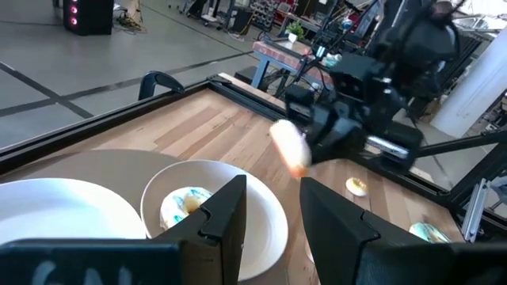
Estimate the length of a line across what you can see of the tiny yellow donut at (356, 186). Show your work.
Real span ≈ 5.2 cm
Edges: (347, 180), (366, 194)
Span in the image = √((366 - 347)² + (194 - 180)²) = 24 px
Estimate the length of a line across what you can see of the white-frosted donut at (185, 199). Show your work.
Real span ≈ 6.8 cm
Edges: (160, 218), (201, 187)
Span in the image = √((201 - 160)² + (218 - 187)²) = 51 px
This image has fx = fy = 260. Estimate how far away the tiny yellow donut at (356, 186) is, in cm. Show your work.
Distance from the camera = focal length × real span / span in the image = 260 × 5.2 / 24 = 56.3 cm
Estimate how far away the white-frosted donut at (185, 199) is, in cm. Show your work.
Distance from the camera = focal length × real span / span in the image = 260 × 6.8 / 51 = 34.7 cm
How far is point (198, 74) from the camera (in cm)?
352.4
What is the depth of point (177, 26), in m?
5.202
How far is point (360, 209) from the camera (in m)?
0.076
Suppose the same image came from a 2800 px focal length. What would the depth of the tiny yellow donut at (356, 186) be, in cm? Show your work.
Distance from the camera = focal length × real span / span in the image = 2800 × 5.2 / 24 = 606.7 cm
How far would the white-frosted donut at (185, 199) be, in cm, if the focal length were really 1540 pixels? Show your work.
Distance from the camera = focal length × real span / span in the image = 1540 × 6.8 / 51 = 205.3 cm
